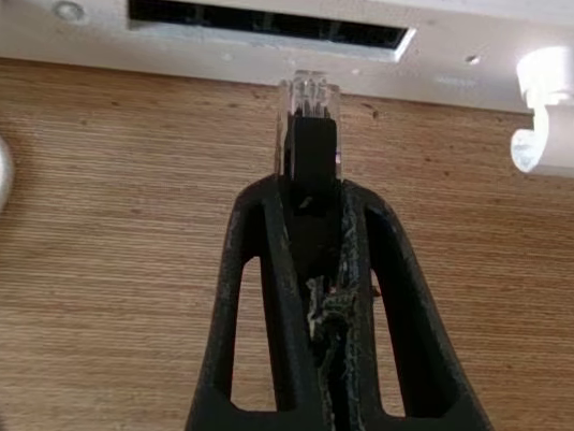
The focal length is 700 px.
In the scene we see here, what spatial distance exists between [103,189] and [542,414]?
0.346 feet

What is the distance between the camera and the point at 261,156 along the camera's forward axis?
16.0 centimetres

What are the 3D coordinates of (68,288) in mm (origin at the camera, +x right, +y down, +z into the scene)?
(-46, 15, 142)

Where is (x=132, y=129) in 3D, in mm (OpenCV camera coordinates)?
(-36, -19, 158)

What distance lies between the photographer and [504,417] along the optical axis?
0.148 metres

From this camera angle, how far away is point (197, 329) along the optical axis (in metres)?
0.143

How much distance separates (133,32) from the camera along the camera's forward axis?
148 mm

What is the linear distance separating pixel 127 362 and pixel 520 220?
0.095 metres

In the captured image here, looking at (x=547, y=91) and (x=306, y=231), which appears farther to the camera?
(x=547, y=91)

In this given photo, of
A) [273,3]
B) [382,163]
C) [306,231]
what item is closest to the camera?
[306,231]

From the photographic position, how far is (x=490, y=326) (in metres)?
0.155

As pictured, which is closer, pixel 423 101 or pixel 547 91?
pixel 547 91

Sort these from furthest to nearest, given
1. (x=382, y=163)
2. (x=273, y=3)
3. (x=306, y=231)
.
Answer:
1. (x=382, y=163)
2. (x=273, y=3)
3. (x=306, y=231)

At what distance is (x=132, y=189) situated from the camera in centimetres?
15.2

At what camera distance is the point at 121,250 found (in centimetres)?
14.7

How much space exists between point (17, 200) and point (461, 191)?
10.1 cm

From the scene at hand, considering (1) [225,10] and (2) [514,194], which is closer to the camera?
(1) [225,10]

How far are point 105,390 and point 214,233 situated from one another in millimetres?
40

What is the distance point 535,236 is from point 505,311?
0.020 m

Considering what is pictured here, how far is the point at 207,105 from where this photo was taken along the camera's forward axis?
163 mm

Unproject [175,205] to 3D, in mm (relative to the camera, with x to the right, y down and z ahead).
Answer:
(-25, -2, 152)

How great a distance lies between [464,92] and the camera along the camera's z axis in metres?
0.168

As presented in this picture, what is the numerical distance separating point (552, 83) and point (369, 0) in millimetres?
44
